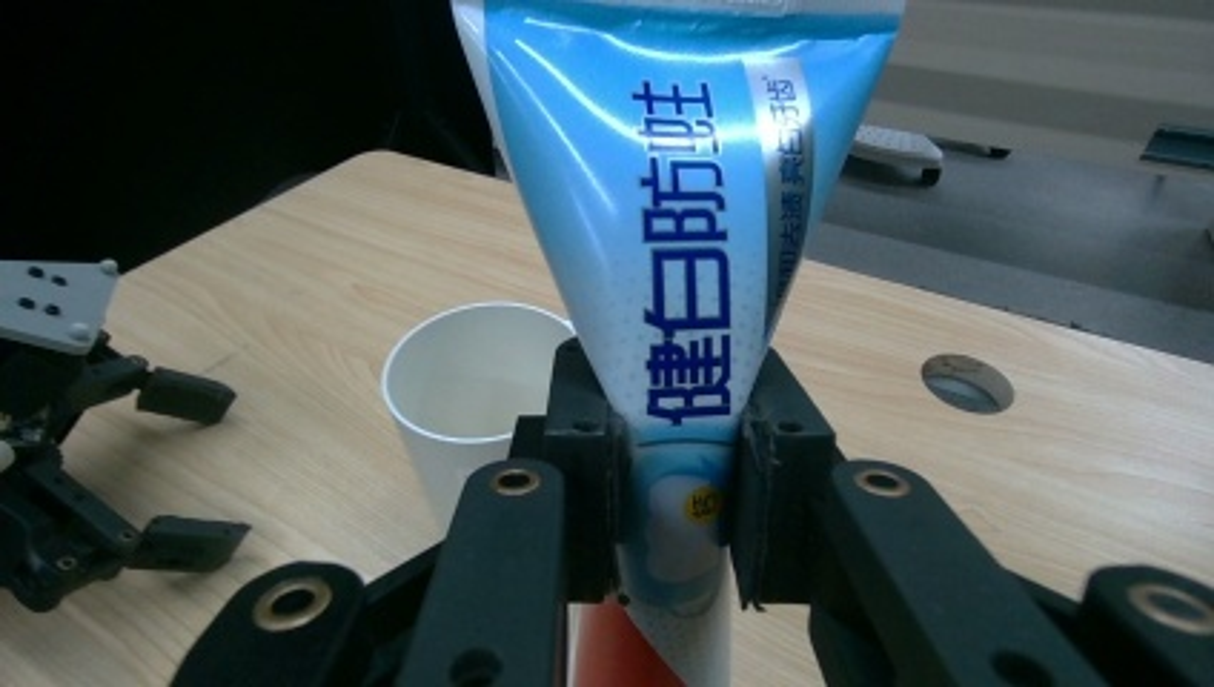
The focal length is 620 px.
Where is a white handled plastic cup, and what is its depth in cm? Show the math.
Location: (465, 379)
Endpoints: (407, 453), (530, 306)
Apparent size = √((530 - 407)² + (453 - 306)²) = 192 px
Actual size ≈ 7.6 cm
Distance = focal length · actual size / apparent size = 620 · 7.6 / 192 = 24.5 cm
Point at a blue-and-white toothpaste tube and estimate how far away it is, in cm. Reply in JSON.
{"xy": [677, 107], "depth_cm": 7.7}
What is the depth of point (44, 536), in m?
0.214
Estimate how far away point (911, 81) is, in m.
1.310
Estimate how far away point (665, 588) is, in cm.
9.0
